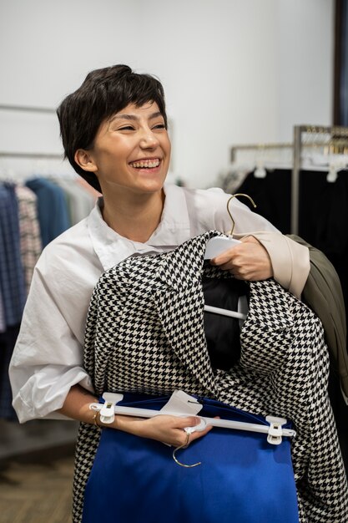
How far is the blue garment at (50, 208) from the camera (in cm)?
296.7
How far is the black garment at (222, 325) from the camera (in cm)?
119.0
